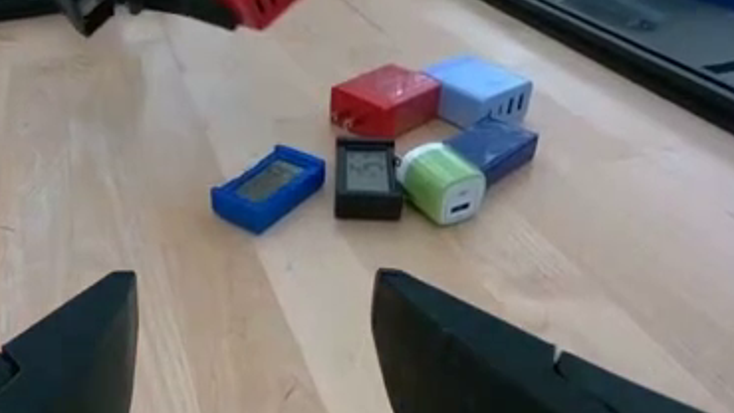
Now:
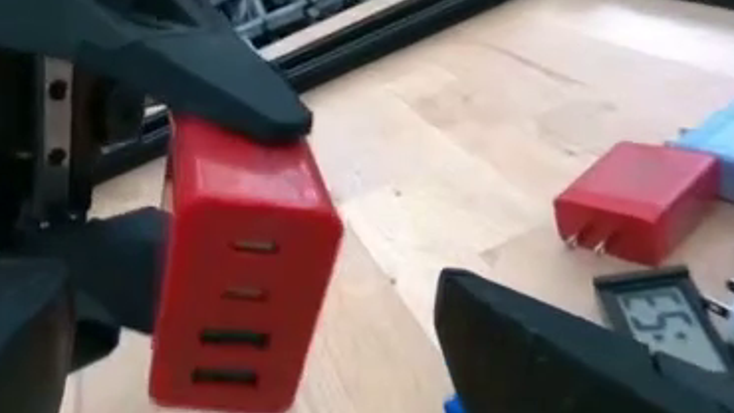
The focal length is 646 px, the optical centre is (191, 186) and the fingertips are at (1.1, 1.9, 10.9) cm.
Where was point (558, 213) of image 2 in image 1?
[332, 97]
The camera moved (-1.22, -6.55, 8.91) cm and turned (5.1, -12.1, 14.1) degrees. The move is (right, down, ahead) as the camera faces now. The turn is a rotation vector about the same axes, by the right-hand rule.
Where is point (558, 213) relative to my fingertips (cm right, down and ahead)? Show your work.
Same point in image 1: (332, 97)
Lens distortion: small
With the camera's turn undone = (332, 97) rotated by (-5.1, 12.1, -14.1) degrees = (459, 100)
Shift in y = 100 − 213 = -113 px
Pixels from centre = 100 − 186 = -86 px
Depth = (focal length × move down − pixels from centre × move ahead) ÷ shift = (646 × (-6.55) − (-86) × 8.91) ÷ (-113) = (-4231.3 − (-766.26)) ÷ (-113) = -3465.04 ÷ (-113) = 30.7 cm
Right of the camera = (x − centre x) × depth ÷ focal length = (558 − 191) × 30.7 ÷ 646 = 17.4 cm
Down from the camera = (y − centre y) × depth ÷ focal length = (213 − 186) × 30.7 ÷ 646 = 1.3 cm
Offset = (right, down, depth) − fingertips = (17.4, 1.3, 30.7) − (1.1, 1.9, 10.9) = (16.3, -0.6, 19.8) cm
Is that point where the fingertips would close? no
